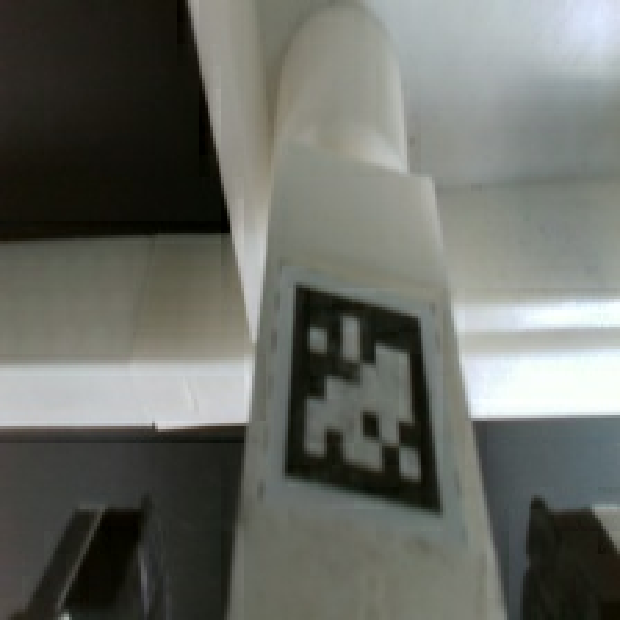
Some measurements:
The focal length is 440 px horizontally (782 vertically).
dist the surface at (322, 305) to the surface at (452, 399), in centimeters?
2.1

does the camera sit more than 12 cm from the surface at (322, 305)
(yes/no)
No

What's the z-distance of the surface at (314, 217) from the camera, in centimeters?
7.6

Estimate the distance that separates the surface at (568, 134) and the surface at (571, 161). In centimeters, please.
0.6

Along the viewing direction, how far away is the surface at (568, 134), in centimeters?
11.9

